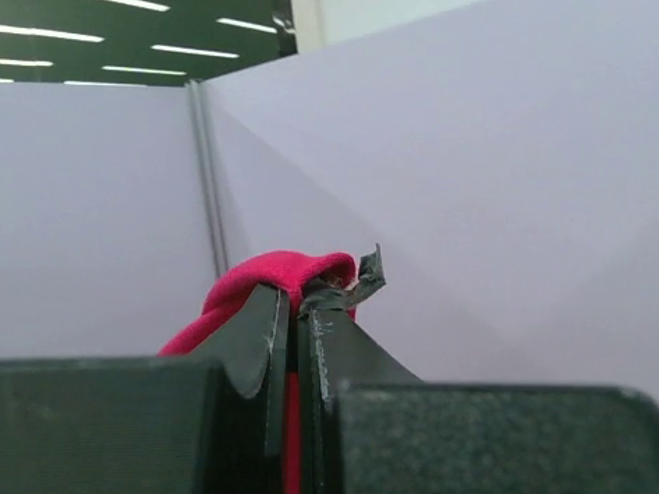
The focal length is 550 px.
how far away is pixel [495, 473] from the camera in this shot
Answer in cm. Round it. 3 cm or so.
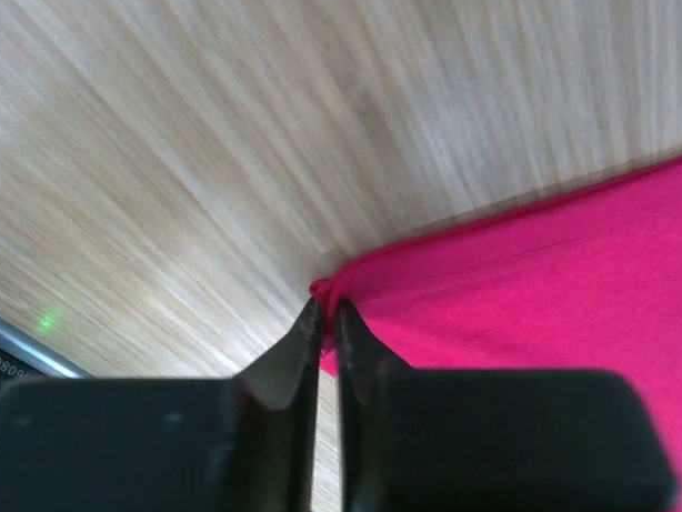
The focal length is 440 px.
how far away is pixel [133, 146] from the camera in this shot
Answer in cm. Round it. 11 cm or so.
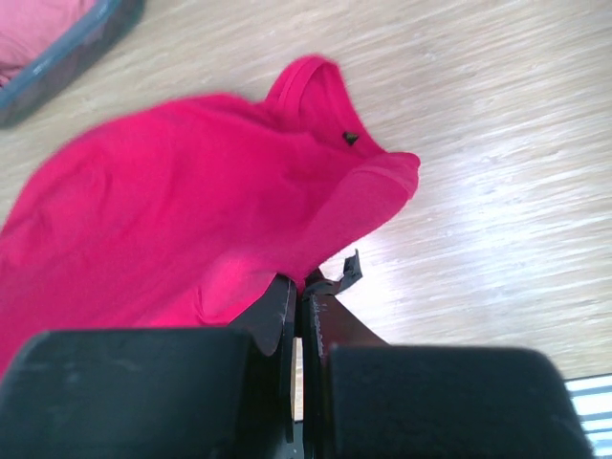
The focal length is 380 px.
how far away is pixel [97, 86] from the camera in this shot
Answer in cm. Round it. 47 cm or so.
